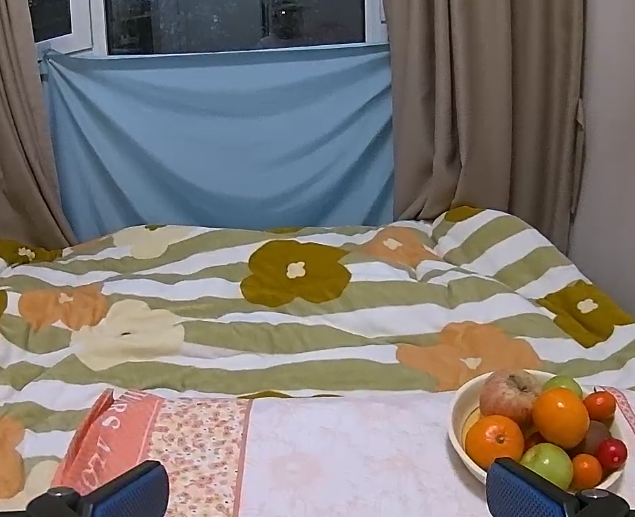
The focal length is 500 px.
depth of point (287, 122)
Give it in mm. approx. 1634 mm
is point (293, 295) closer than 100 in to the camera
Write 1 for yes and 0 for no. 1
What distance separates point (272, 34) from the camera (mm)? approx. 1542 mm
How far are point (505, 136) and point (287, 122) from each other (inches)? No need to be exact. approx. 27 in
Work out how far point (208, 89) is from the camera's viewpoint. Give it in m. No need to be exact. approx. 1.57 m
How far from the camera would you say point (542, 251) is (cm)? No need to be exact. approx. 124 cm
